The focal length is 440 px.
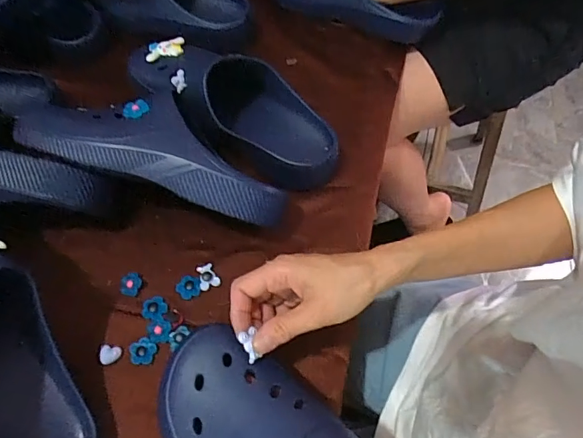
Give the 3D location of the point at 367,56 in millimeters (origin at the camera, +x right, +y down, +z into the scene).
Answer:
(114, -242, 661)

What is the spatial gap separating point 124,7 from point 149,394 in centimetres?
53.3

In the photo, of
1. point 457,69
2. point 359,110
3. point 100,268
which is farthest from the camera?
point 457,69

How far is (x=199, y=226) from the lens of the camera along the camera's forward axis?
0.504 meters

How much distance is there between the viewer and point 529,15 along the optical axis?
63.1cm

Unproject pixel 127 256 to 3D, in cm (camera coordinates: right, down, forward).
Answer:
(-18.3, 4.1, 49.5)

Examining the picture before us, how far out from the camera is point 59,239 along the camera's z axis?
0.501m

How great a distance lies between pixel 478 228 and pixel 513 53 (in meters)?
0.440

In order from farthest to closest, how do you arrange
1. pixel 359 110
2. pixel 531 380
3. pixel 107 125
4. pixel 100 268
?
1. pixel 359 110
2. pixel 100 268
3. pixel 107 125
4. pixel 531 380

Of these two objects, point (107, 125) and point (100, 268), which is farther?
point (100, 268)

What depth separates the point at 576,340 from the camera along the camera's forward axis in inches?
10.47

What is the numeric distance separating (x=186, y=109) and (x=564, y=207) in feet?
1.308

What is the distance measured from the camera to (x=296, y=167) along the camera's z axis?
504mm

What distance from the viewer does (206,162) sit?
0.424m

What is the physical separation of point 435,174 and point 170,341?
44.33 inches

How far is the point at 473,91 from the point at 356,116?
0.263 metres

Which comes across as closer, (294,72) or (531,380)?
(531,380)

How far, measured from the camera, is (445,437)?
40.7 cm

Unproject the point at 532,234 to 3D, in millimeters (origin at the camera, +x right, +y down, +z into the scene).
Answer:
(208, 14, 383)

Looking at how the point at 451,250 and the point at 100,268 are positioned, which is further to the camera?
the point at 100,268

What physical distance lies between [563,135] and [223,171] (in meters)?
1.413

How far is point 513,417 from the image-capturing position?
31.1cm

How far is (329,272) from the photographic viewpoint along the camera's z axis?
34.1 centimetres
